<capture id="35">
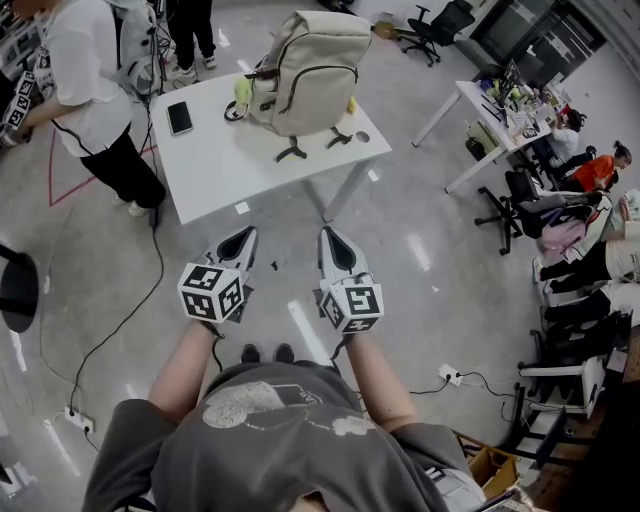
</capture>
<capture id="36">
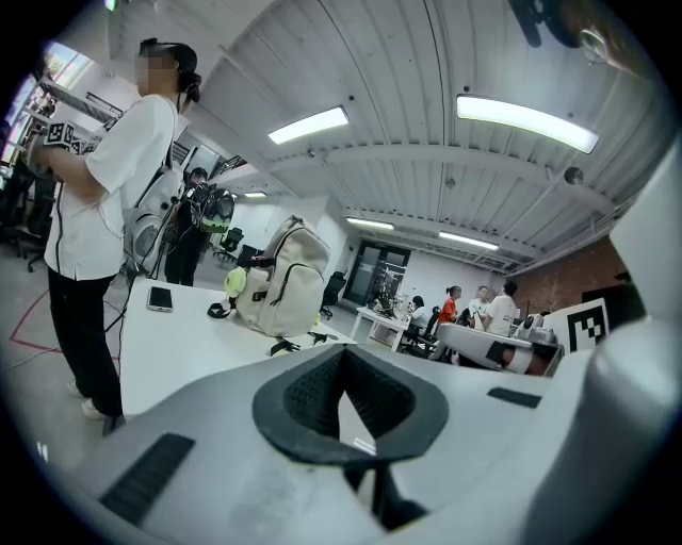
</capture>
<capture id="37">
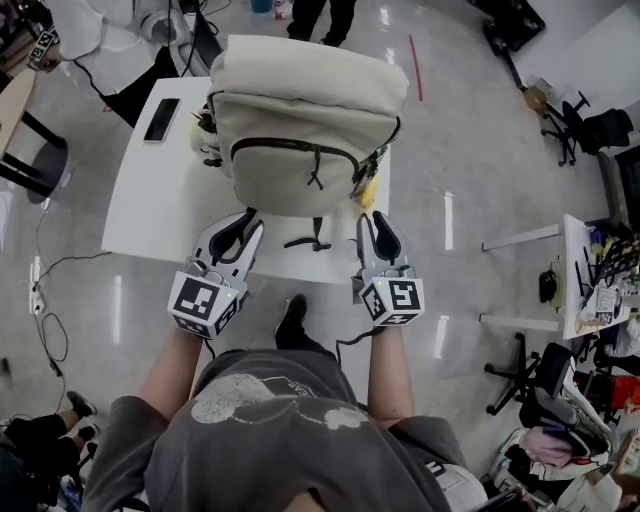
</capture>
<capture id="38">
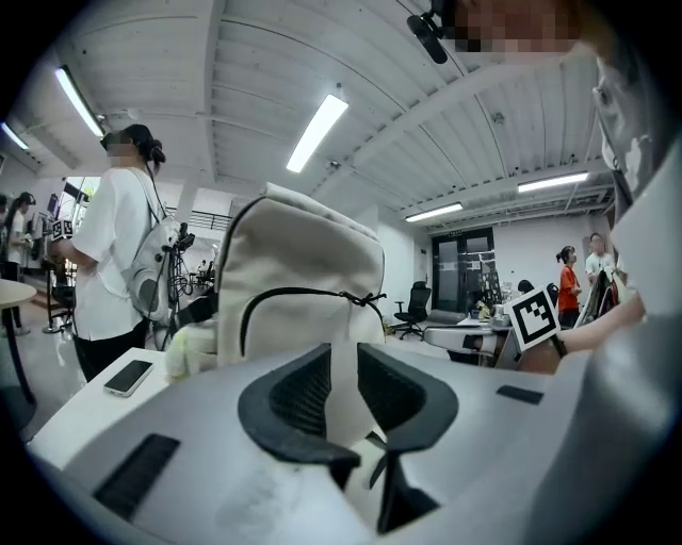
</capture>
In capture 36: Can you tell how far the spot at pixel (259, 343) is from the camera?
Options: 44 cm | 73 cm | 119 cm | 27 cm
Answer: 44 cm
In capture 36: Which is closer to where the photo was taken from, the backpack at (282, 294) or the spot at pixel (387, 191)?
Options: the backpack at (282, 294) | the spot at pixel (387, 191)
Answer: the backpack at (282, 294)
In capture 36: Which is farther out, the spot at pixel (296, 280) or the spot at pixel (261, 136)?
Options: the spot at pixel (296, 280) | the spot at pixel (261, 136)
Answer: the spot at pixel (261, 136)
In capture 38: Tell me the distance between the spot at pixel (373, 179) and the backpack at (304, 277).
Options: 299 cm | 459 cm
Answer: 299 cm
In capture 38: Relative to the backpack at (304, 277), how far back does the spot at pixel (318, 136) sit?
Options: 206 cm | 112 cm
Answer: 112 cm
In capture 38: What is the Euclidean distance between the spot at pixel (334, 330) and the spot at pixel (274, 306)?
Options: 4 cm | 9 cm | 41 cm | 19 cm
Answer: 9 cm
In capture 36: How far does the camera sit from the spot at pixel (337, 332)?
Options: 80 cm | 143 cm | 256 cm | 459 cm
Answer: 80 cm
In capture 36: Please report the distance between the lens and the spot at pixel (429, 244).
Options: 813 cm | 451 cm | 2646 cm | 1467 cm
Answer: 451 cm
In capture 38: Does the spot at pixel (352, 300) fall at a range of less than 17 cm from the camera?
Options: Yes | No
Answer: No
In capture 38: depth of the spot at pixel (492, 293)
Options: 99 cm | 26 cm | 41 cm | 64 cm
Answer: 99 cm
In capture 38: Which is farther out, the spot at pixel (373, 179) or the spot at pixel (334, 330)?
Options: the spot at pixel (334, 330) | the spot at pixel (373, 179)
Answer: the spot at pixel (373, 179)
